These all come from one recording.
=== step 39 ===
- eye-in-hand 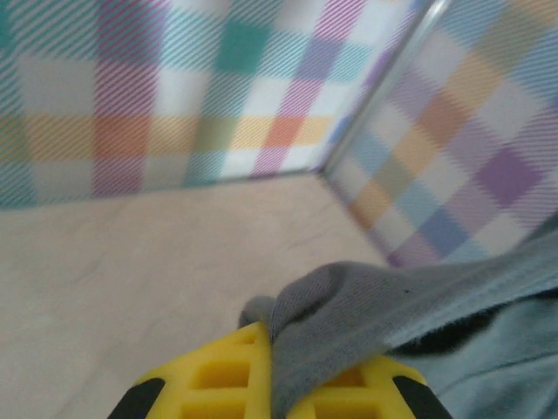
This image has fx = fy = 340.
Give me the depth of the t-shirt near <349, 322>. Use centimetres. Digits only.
7
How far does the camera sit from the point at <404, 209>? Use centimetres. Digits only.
82
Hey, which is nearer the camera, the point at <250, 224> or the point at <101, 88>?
point at <101, 88>
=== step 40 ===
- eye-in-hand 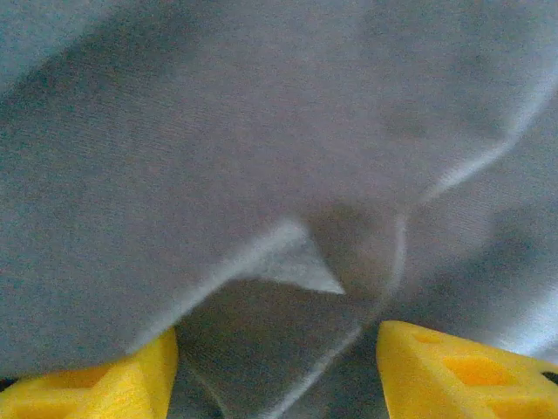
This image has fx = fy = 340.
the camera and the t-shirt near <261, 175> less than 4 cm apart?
No.
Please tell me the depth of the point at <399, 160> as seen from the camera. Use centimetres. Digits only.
9
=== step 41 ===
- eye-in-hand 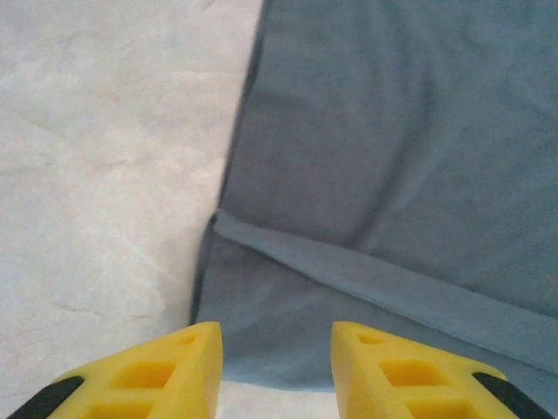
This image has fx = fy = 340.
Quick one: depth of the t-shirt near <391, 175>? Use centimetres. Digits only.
24
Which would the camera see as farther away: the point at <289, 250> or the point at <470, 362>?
point at <289, 250>
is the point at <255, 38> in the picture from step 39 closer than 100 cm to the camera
Yes.
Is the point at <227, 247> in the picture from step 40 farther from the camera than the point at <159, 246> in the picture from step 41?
No.
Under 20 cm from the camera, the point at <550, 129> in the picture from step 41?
No.
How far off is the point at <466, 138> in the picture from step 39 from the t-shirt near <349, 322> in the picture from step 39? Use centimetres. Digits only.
74
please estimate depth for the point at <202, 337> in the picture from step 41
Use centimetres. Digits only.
8
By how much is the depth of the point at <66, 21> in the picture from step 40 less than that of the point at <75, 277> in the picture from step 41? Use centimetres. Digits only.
12
